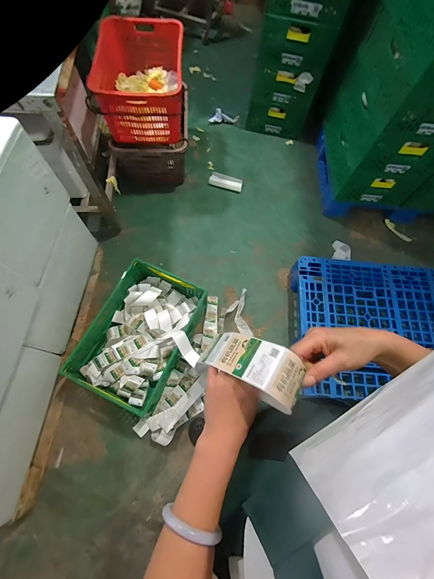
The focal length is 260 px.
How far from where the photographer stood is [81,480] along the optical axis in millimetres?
1097

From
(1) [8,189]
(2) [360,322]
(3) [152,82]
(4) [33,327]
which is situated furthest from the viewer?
(3) [152,82]

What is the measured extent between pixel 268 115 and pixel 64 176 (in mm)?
1394

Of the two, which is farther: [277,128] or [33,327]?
[277,128]

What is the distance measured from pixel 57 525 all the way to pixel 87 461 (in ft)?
0.839

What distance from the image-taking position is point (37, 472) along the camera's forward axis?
104.1 cm

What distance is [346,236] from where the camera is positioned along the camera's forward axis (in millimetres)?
1577

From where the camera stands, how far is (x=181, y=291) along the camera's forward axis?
1.349m

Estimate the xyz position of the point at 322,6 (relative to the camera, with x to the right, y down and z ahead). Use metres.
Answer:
(0.523, -1.396, 1.277)

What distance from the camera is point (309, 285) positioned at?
1.291m

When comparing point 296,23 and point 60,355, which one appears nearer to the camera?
point 60,355

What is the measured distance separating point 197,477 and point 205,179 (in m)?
1.679

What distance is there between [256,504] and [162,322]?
1.063 metres

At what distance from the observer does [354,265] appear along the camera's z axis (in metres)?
1.336

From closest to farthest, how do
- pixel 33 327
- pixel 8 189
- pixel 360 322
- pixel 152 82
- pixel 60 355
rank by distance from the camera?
pixel 8 189, pixel 33 327, pixel 60 355, pixel 360 322, pixel 152 82

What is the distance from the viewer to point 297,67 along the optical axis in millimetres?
1508

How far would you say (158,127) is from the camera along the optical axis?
1319 mm

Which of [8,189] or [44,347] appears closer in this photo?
[8,189]

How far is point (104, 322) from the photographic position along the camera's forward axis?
1.209m

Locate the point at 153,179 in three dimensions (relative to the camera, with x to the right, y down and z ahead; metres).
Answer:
(-0.400, -0.696, 1.638)

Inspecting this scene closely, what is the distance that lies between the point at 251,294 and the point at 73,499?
1212mm

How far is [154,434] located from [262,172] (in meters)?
1.654

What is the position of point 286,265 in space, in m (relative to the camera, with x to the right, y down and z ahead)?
(0.407, -0.137, 1.503)
